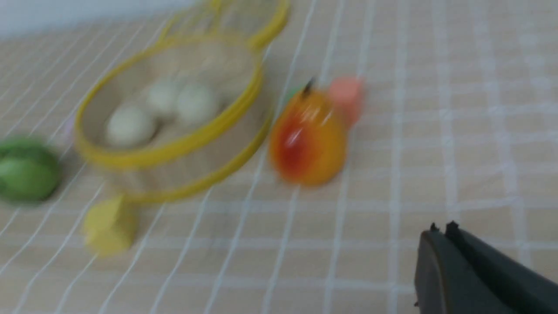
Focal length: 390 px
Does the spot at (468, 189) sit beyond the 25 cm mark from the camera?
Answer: yes
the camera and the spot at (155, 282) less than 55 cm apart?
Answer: yes
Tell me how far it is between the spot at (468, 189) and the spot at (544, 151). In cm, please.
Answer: 8.7 cm
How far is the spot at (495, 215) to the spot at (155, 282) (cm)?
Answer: 30.6 cm
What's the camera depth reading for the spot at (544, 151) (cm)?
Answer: 37.9 cm
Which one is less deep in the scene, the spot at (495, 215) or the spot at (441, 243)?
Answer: the spot at (441, 243)
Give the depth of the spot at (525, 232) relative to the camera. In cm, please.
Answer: 32.4 cm
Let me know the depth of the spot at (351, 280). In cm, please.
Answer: 32.5 cm
